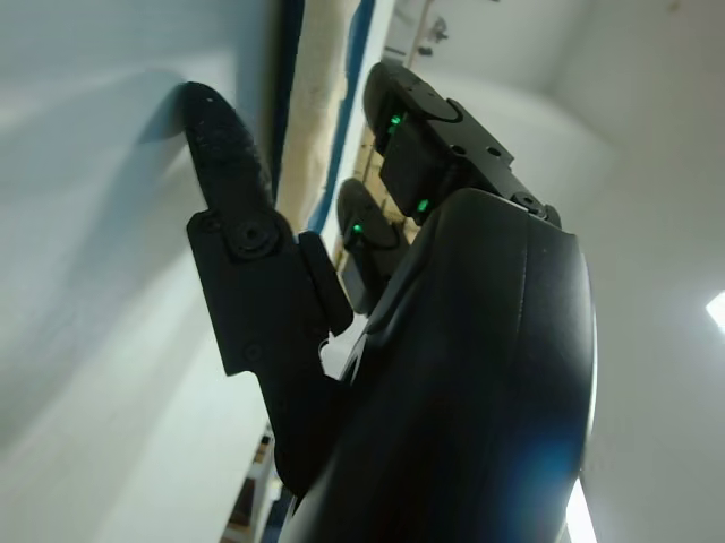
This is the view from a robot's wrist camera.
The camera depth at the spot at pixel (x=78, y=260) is 80 mm.
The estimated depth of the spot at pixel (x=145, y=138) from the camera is 88 mm.
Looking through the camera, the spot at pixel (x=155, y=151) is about 92 mm away.
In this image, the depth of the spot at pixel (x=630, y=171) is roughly 2846 mm.
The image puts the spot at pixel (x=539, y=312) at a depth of 62 mm.
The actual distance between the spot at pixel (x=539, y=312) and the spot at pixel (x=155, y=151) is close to 101 mm.
